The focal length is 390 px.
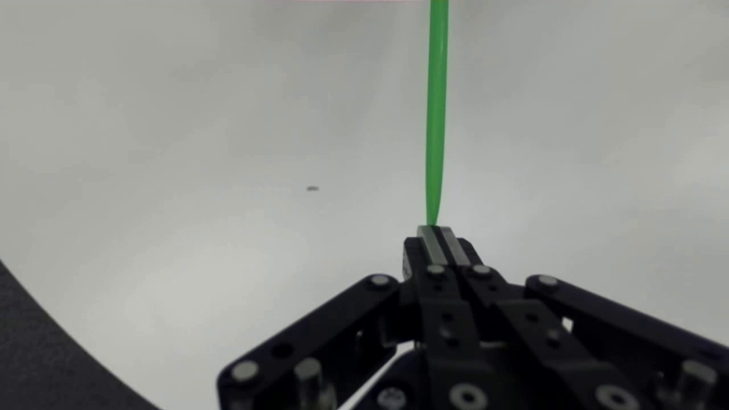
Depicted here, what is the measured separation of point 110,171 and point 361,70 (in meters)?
0.161

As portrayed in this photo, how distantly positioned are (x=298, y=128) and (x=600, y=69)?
0.168 meters

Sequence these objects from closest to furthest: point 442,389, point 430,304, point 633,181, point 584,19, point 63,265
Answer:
1. point 442,389
2. point 430,304
3. point 584,19
4. point 633,181
5. point 63,265

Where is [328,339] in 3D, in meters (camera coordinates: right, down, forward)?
(-0.007, 0.033, 0.094)

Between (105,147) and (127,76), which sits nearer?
(127,76)

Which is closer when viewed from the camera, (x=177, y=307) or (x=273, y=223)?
(x=273, y=223)

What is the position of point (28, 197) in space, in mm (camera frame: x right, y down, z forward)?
(-204, -4, 241)

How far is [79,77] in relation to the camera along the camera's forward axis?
0.203 metres

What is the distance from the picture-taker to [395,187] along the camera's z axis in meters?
0.246

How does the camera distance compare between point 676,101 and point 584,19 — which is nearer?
point 584,19

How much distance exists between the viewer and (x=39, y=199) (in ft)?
0.794

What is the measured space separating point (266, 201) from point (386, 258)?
0.306 ft

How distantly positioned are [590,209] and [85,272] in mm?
352

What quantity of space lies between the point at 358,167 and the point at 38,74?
0.574ft

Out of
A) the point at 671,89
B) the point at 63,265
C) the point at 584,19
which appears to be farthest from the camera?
the point at 63,265

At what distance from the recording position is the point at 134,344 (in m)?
0.320

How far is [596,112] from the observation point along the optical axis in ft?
0.733

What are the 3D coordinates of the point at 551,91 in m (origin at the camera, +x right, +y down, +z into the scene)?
(0.107, -0.063, 0.216)

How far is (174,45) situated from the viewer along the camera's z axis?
196 millimetres

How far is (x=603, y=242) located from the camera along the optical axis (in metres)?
0.276

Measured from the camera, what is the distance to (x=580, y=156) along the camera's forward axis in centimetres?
23.8

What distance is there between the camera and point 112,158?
0.752ft

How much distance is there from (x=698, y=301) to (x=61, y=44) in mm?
464
